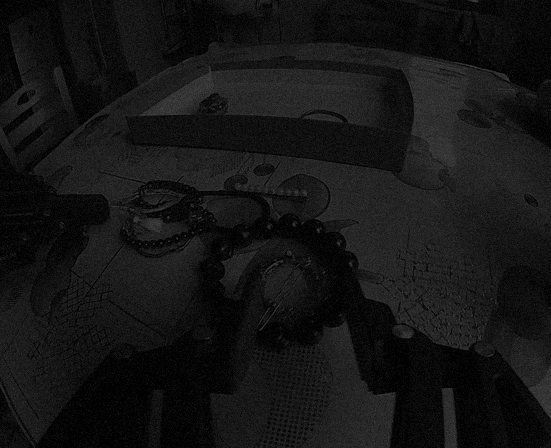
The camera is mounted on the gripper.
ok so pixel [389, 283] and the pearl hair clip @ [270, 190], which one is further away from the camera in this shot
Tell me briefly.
The pearl hair clip @ [270, 190], I'd say.

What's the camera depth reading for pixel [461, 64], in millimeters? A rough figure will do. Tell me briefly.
Roughly 441 millimetres.

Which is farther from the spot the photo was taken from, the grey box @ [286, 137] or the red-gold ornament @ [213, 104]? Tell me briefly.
The farther one is the red-gold ornament.

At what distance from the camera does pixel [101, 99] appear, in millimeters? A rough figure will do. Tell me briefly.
Somewhere near 1594 millimetres.

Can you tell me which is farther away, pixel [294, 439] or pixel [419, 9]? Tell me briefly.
It would be pixel [419, 9].

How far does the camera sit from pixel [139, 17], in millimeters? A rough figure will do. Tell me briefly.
Depth: 1684 millimetres.

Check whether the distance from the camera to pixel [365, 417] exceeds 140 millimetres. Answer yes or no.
no

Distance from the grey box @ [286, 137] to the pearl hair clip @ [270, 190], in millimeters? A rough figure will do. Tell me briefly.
About 51 millimetres apart.

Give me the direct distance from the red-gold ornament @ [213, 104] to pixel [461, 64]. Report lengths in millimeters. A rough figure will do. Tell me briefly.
Estimated: 560 millimetres.

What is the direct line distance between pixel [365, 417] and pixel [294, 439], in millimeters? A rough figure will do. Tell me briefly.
I get 33 millimetres.

